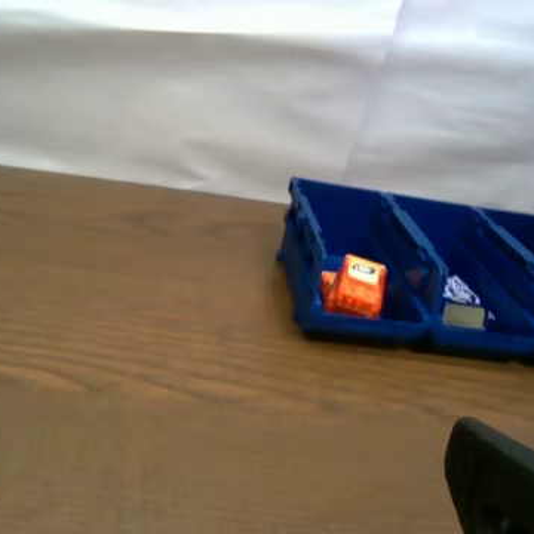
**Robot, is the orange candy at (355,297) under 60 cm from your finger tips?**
yes

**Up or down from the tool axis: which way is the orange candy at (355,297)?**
down

